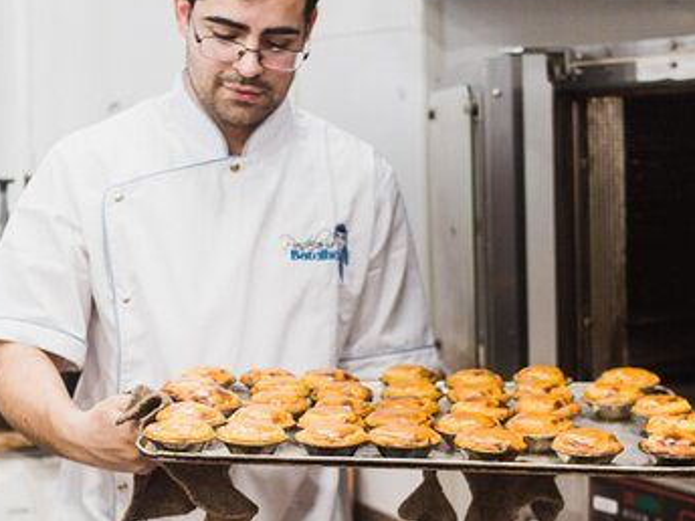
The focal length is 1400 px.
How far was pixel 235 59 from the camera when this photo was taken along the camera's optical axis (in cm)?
183

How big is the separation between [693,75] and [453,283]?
865 millimetres

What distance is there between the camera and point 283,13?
71.8 inches

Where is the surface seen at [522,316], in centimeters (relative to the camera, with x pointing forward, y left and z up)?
(237, -29, -9)

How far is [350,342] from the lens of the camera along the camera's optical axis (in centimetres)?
208

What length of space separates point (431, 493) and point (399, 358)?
1.12 ft

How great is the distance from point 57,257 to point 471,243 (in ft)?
3.33

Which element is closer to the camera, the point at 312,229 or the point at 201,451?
the point at 201,451

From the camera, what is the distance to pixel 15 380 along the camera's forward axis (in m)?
1.79

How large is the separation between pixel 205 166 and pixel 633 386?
2.10 ft

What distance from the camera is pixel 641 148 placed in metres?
2.30

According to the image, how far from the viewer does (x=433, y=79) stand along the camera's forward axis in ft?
10.3

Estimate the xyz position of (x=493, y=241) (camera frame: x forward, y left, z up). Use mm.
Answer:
(2397, -249, 32)

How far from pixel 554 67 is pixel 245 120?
0.60m

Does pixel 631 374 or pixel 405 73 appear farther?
pixel 405 73

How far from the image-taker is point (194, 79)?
188cm

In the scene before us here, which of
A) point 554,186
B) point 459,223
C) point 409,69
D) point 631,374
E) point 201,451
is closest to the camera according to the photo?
point 201,451

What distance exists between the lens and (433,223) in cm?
295

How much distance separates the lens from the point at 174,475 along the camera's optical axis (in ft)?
5.15

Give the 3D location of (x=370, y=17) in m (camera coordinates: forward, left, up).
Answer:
(3.29, -0.05, 0.56)

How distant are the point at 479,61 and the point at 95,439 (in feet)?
3.83

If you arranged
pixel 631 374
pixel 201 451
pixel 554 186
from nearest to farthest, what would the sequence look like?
pixel 201 451, pixel 631 374, pixel 554 186
